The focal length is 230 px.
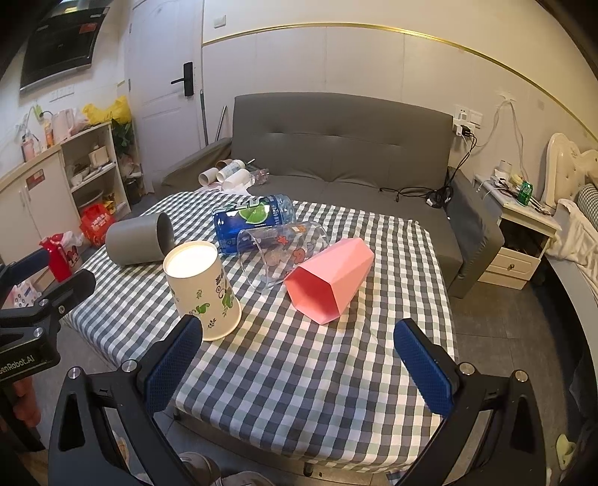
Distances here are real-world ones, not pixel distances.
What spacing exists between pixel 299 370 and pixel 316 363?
1.8cm

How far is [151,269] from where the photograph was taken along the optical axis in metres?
0.291

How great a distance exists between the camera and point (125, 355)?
0.583ft

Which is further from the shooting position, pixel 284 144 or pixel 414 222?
pixel 284 144

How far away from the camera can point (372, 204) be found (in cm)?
90.0

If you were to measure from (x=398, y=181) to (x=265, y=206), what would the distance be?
0.922 metres

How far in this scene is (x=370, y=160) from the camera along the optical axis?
1012 millimetres

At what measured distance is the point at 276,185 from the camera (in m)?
1.036

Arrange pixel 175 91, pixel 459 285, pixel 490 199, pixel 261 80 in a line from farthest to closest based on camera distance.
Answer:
pixel 175 91 > pixel 261 80 > pixel 490 199 > pixel 459 285

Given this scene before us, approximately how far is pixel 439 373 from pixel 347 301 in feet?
0.505

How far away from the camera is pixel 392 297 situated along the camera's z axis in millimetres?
259

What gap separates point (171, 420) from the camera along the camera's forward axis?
19.59 inches

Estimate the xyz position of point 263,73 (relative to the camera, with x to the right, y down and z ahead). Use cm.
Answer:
(-20.5, -99.6, 100.0)

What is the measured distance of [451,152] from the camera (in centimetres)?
91.9

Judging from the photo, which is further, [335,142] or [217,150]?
[217,150]

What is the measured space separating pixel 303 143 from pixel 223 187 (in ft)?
1.479

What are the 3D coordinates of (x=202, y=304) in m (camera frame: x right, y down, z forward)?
(-0.086, 0.047, 0.186)

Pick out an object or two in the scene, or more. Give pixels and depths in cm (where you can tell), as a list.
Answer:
- clear printed cup (280, 252)
- blue cut-off bottle (254, 221): 29.5 cm
- pink faceted cup (331, 280): 20.1 cm
- grey cup (138, 241): 26.3 cm
